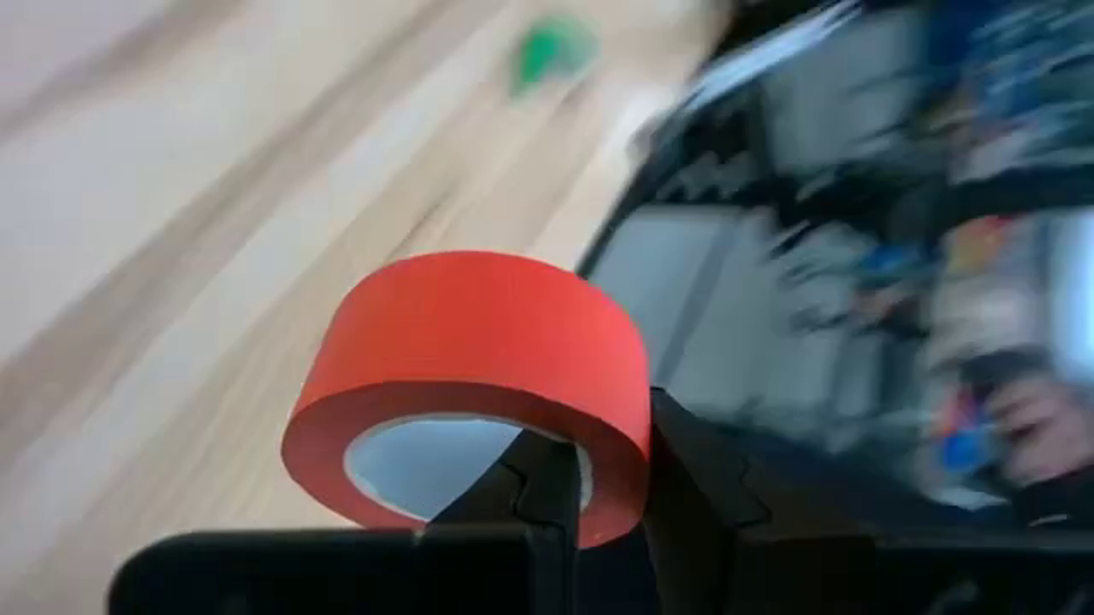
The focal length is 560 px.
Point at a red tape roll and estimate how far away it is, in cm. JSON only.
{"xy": [472, 333], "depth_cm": 7.2}
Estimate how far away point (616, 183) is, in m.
0.403
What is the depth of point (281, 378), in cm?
22.0
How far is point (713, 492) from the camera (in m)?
0.066
